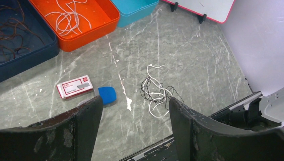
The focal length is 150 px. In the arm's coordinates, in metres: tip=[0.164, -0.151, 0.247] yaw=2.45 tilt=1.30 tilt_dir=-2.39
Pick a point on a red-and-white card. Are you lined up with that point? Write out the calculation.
Red-and-white card: at (74, 86)
Where the gripper would land if lowered straight down: (97, 121)
Error right in the image ≈ -0.065 m
Error up in the image ≈ 0.075 m
Image right, in the arm's axes = (cos(yaw), sin(yaw)) = (cos(2.45), sin(2.45)) = (-0.770, 0.638)
Image up, in the arm's axes = (-sin(yaw), cos(yaw)) = (-0.638, -0.770)
Move = error right × image right + error up × image up = -0.065 × (-0.770, 0.638) + 0.075 × (-0.638, -0.770) = (0.002, -0.099) m
Goal = tip + move = (0.164, -0.151) + (0.002, -0.099) = (0.166, -0.250) m
Length of the move = √(0.002² + (-0.099)²) = 0.099 m
Lined up (within 0.02 m)? 0.099 ≥ 0.02, so no
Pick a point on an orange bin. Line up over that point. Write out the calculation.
Orange bin: at (90, 35)
Where the gripper would land if lowered straight down: (97, 121)
Error right in the image ≈ -0.050 m
Error up in the image ≈ 0.214 m
Image right, in the arm's axes = (cos(yaw), sin(yaw)) = (cos(2.45), sin(2.45)) = (-0.770, 0.638)
Image up, in the arm's axes = (-sin(yaw), cos(yaw)) = (-0.638, -0.770)
Move = error right × image right + error up × image up = -0.050 × (-0.770, 0.638) + 0.214 × (-0.638, -0.770) = (-0.098, -0.197) m
Goal = tip + move = (0.164, -0.151) + (-0.098, -0.197) = (0.066, -0.348) m
Length of the move = √((-0.098)² + (-0.197)²) = 0.220 m
Lined up to begin with (within 0.02 m)? 0.220 ≥ 0.02, so no
